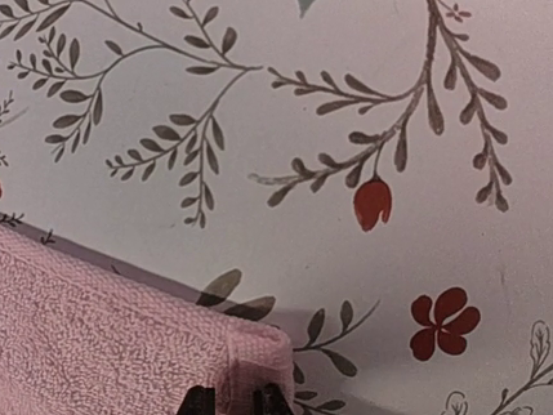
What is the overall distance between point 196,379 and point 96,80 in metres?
0.077

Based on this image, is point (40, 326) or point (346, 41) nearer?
point (346, 41)

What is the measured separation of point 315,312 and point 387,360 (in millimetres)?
20

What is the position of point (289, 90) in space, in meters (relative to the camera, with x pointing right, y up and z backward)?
(0.003, 0.024, -0.090)

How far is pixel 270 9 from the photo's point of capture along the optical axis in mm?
88

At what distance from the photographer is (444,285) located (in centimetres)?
8.8

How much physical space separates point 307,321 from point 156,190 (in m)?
0.045

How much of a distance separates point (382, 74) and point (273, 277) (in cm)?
4.9

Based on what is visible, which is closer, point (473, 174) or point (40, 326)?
point (473, 174)

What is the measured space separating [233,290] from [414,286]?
40mm

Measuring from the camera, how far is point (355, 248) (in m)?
0.091

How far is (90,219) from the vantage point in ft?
0.335

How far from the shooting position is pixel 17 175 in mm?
106

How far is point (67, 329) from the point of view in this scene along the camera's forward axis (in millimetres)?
107

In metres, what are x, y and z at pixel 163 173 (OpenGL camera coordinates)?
(-0.026, 0.008, -0.097)

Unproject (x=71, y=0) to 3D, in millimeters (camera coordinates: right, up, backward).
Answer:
(-53, 54, -96)

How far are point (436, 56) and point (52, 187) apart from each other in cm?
9.7

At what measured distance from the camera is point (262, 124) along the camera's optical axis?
9.2 cm

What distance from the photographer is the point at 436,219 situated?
87 mm

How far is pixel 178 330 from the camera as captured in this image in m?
0.100
